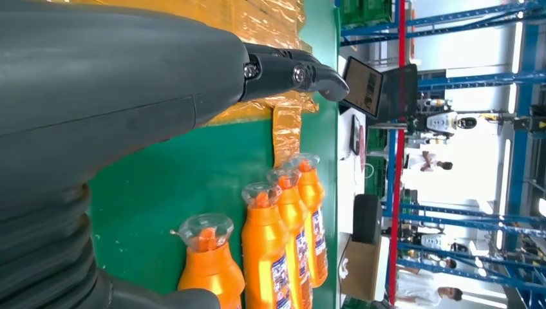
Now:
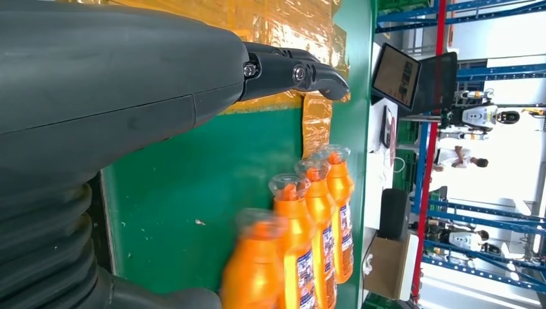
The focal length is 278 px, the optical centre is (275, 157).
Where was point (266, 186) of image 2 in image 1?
[239, 195]
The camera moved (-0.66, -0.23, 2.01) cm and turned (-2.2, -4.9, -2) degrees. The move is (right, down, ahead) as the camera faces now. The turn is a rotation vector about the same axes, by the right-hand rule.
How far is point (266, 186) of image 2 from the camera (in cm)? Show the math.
In image 1: (239, 195)
Lens distortion: small
With the camera's turn undone = (239, 195) rotated by (2.2, 4.9, 2) degrees = (262, 183)
Parallax in x = 262 - 266 = -4 px, too small to triangulate
Estimated depth ~ 42.6 cm
